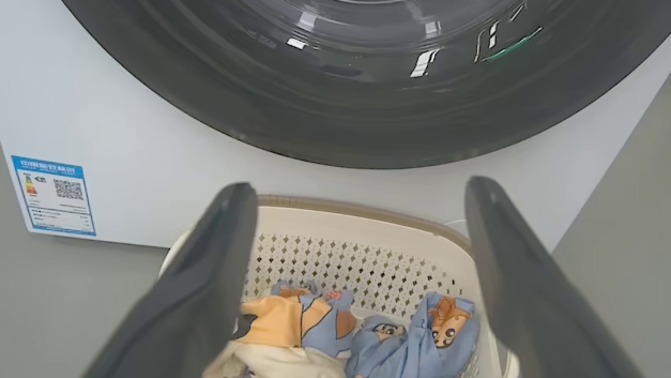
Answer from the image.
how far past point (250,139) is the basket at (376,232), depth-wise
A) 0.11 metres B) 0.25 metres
A)
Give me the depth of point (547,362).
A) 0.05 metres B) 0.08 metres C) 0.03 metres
B)
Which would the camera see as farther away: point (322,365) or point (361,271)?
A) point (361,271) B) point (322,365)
A)
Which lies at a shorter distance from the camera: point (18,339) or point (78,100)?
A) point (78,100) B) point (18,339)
A)
